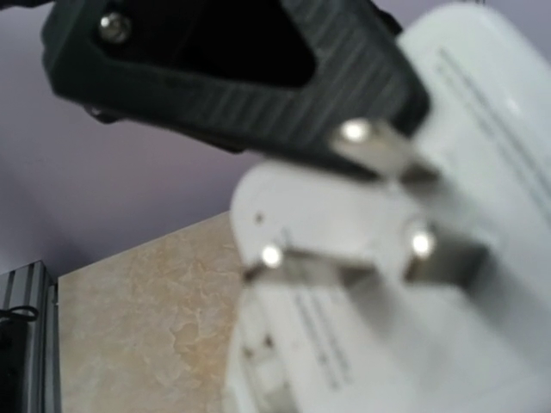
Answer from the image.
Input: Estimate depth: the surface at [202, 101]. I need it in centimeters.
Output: That's 7.3 centimeters.
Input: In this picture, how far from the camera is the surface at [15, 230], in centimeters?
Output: Close to 53.0 centimeters.
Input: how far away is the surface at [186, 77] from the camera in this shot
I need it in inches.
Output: Close to 2.9 inches.
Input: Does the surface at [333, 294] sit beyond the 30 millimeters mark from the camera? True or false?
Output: true
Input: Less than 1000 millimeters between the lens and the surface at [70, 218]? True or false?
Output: true
